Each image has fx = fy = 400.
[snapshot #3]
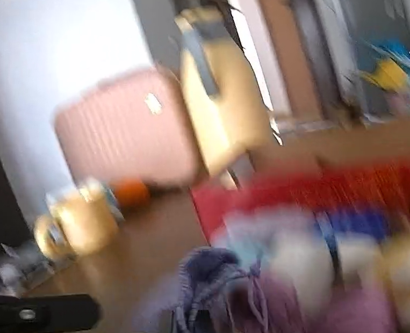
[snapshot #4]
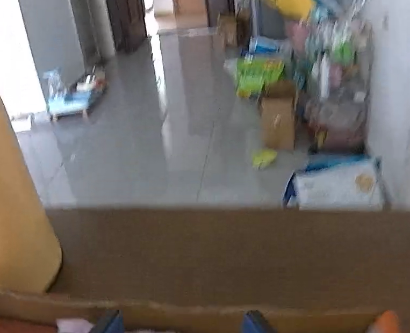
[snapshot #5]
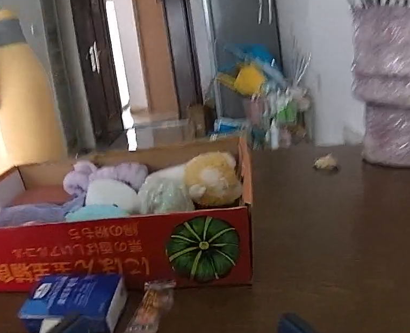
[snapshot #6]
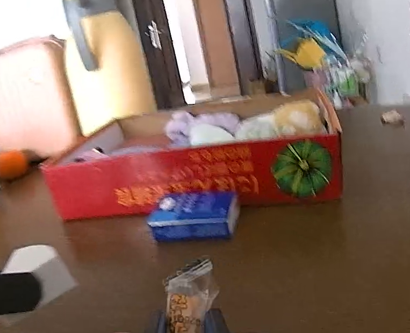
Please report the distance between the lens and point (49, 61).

About 680 millimeters.

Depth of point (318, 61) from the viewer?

Its depth is about 2590 millimeters.

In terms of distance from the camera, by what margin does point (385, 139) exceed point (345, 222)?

by 194 millimeters

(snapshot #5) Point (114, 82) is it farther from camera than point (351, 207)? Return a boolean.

true

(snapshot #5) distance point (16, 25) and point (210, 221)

About 468 millimeters, straight-line.

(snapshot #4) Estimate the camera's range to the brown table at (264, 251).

380 millimeters from the camera.

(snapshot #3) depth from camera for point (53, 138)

3515 millimeters or so.

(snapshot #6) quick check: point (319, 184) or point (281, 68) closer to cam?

Should be point (319, 184).

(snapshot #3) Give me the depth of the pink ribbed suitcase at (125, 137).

Looks like 794 millimeters.

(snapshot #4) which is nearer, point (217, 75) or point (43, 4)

Looks like point (43, 4).

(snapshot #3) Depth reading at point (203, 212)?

About 467 millimeters from the camera.

